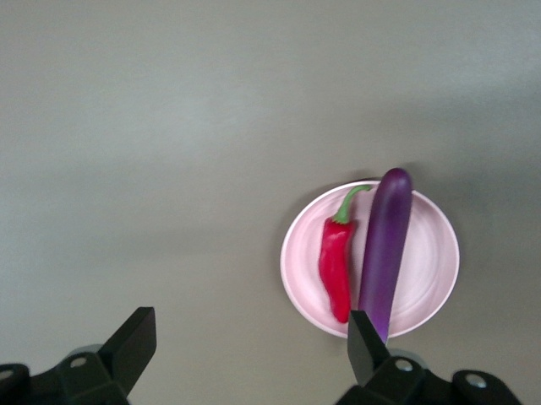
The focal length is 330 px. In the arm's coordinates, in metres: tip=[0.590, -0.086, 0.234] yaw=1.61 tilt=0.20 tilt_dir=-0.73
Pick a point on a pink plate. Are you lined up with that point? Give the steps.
Pink plate: at (423, 261)
Spot straight below the gripper: (291, 211)
Gap right in the image ~ 0.154 m
Gap up in the image ~ -0.057 m
Image right, in the arm's axes = (cos(yaw), sin(yaw)) = (cos(1.61), sin(1.61)) = (-0.039, 0.999)
Image up, in the arm's axes = (-sin(yaw), cos(yaw)) = (-0.999, -0.039)
Move = gap right * image right + gap up * image up = 0.154 * (-0.039, 0.999) + (-0.057) * (-0.999, -0.039) = (0.051, 0.156) m
Goal = tip + move = (0.590, -0.086) + (0.051, 0.156) = (0.641, 0.070) m
Length of the move = sqrt(0.051**2 + 0.156**2) = 0.164 m
Lined up (within 0.02 m)? 0.164 >= 0.02, so no
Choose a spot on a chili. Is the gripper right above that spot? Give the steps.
Chili: at (336, 263)
Spot straight below the gripper: (291, 211)
Gap right in the image ~ 0.052 m
Gap up in the image ~ -0.050 m
Image right, in the arm's axes = (cos(yaw), sin(yaw)) = (cos(1.61), sin(1.61)) = (-0.039, 0.999)
Image up, in the arm's axes = (-sin(yaw), cos(yaw)) = (-0.999, -0.039)
Move = gap right * image right + gap up * image up = 0.052 * (-0.039, 0.999) + (-0.050) * (-0.999, -0.039) = (0.048, 0.054) m
Goal = tip + move = (0.590, -0.086) + (0.048, 0.054) = (0.638, -0.032) m
Length of the move = sqrt(0.048**2 + 0.054**2) = 0.072 m
Lined up (within 0.02 m)? 0.072 >= 0.02, so no
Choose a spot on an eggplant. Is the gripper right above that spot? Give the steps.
Eggplant: at (385, 249)
Spot straight below the gripper: (291, 211)
Gap right in the image ~ 0.100 m
Gap up in the image ~ -0.025 m
Image right, in the arm's axes = (cos(yaw), sin(yaw)) = (cos(1.61), sin(1.61)) = (-0.039, 0.999)
Image up, in the arm's axes = (-sin(yaw), cos(yaw)) = (-0.999, -0.039)
Move = gap right * image right + gap up * image up = 0.100 * (-0.039, 0.999) + (-0.025) * (-0.999, -0.039) = (0.021, 0.101) m
Goal = tip + move = (0.590, -0.086) + (0.021, 0.101) = (0.611, 0.015) m
Length of the move = sqrt(0.021**2 + 0.101**2) = 0.103 m
Lined up (within 0.02 m)? 0.103 >= 0.02, so no
